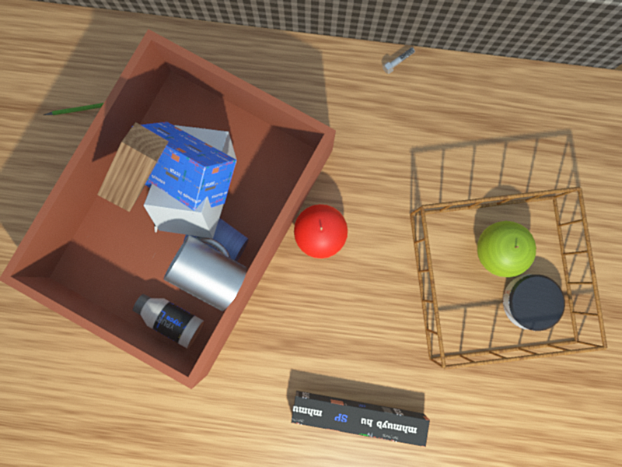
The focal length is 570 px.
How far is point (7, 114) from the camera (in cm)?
91.2
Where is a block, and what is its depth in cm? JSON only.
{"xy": [132, 166], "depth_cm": 72.9}
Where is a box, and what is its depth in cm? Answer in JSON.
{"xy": [190, 168], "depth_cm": 73.7}
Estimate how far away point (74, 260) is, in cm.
88.9
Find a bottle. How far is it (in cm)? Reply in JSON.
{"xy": [169, 319], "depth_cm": 83.5}
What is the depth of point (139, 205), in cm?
89.7
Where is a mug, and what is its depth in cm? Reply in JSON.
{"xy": [206, 272], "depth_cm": 74.2}
